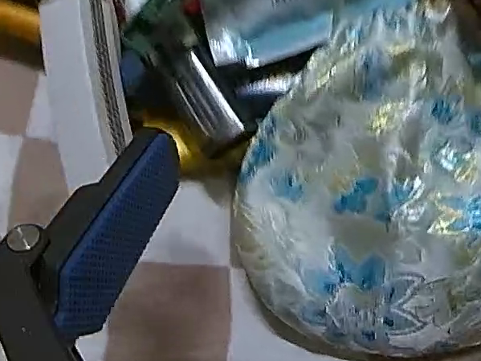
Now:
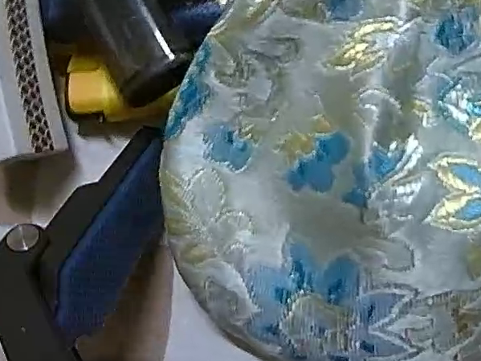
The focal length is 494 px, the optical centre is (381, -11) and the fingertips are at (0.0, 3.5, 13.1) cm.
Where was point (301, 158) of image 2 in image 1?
[342, 193]
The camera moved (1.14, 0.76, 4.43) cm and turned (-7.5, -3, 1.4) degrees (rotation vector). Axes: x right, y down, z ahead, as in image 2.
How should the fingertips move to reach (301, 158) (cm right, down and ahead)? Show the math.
Same point in image 1: (342, 193)
Lens distortion: large, but it has little effect on this depth
With the camera's turn undone = (342, 193) rotated by (7.5, 3, -1.4) degrees = (373, 121)
Parallax in x = 373 - 301 = 72 px
Pixels from centre = 373 - 381 = -8 px
Depth = (focal length × move right - pixels from centre × move ahead) / parallax = (494 × 1.14 - (-8) × 4.43) / 72 = (563.16 - (-35.44)) / 72 = 598.6 / 72 = 8.3 cm
Right of the camera ≈ -1.4 cm
Down from the camera ≈ 3.0 cm
From the fingertips = (right, down, depth) - fingertips = (-1.4, 3.0, 8.3) - (0.0, 3.5, 13.1) = (-1.4, -0.5, -4.8) cm
If I closed now, would that point be between the fingertips? maybe
